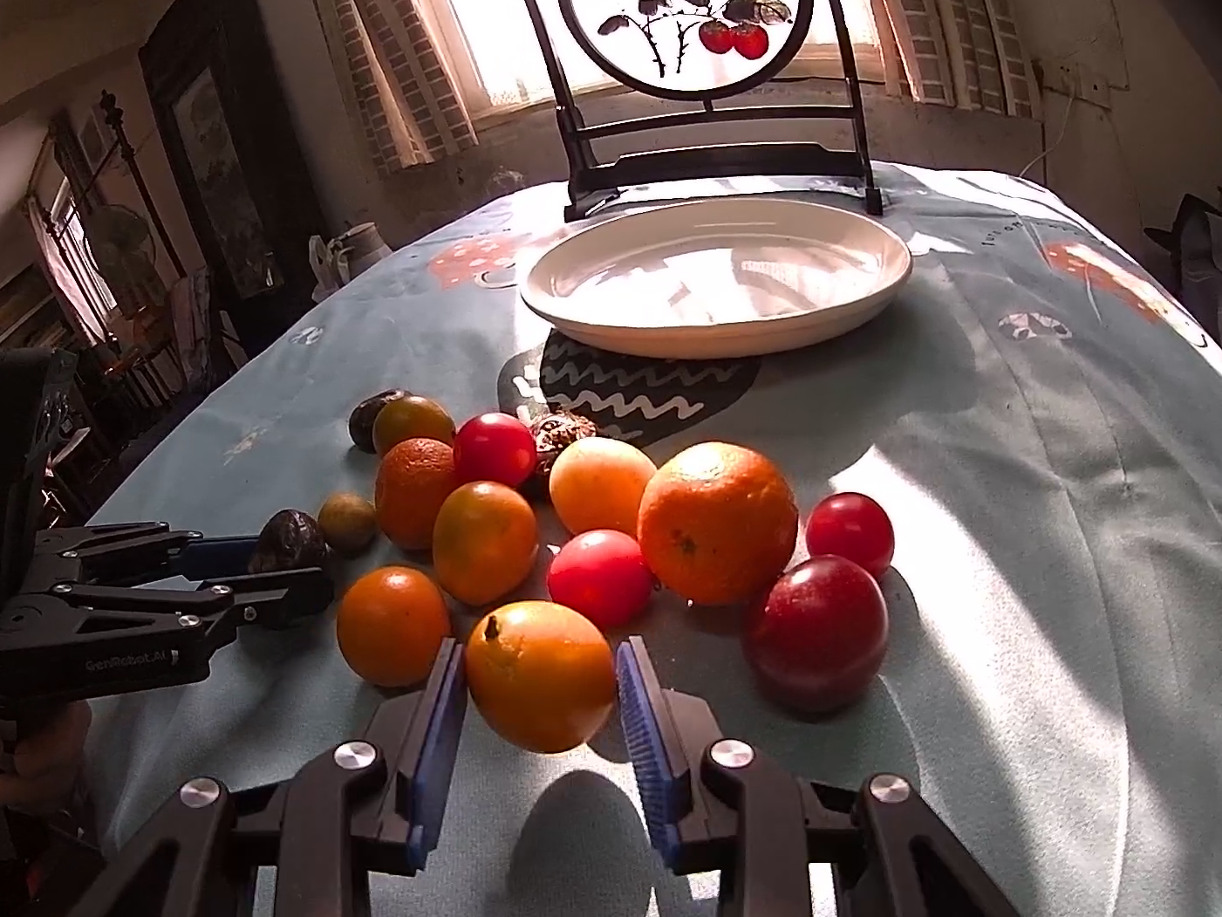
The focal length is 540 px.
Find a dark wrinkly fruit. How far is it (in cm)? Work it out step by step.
Position in the image: (360, 422)
Endpoints: (355, 446), (390, 389)
Size in the image = sqrt((390 - 355)^2 + (446 - 389)^2) = 67 px
True size ≈ 3.8 cm
Depth = focal length * true size / size in the image = 540 * 3.8 / 67 = 30.6 cm
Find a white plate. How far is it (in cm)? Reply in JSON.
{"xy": [724, 277], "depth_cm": 32.6}
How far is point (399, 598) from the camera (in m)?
0.160
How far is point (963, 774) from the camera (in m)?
0.092
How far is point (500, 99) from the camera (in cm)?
103.9
